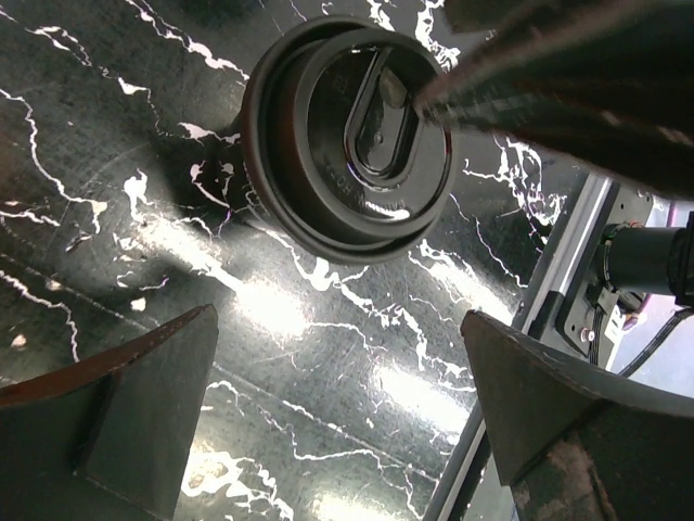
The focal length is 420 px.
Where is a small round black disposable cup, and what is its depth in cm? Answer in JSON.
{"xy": [336, 163], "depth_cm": 13.8}
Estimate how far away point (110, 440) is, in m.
0.080
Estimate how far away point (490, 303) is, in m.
0.344
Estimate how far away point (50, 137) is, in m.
0.183
